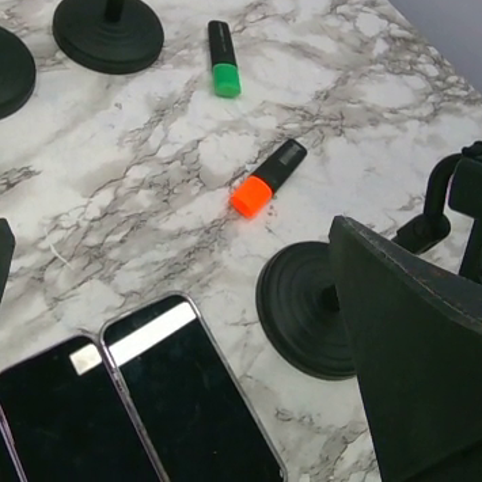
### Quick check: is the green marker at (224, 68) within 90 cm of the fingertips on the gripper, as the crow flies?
Yes.

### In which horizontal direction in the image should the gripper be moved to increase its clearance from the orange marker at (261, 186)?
left

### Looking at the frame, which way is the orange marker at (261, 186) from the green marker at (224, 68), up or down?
down

